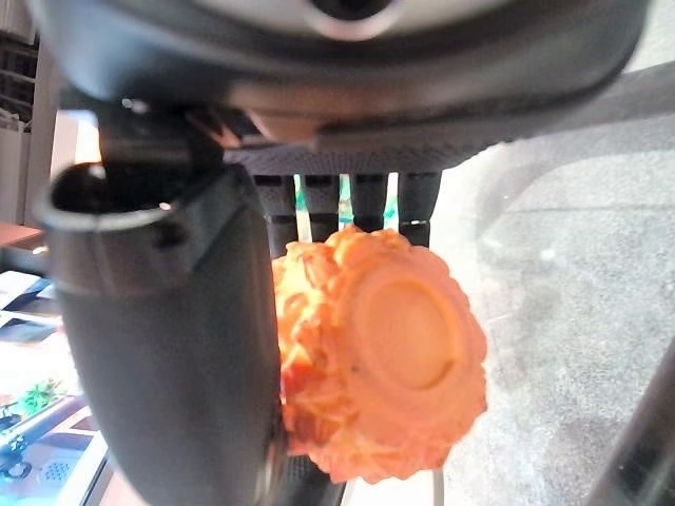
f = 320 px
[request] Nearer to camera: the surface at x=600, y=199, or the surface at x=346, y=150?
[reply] The surface at x=346, y=150.
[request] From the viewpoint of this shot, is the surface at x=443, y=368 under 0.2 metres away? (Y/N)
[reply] Y.
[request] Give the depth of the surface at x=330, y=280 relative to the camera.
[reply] 0.086 metres.
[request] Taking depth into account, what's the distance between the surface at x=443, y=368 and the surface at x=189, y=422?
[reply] 0.065 metres.
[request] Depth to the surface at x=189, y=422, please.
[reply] 0.050 metres.
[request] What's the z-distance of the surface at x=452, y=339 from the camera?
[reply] 0.091 metres.
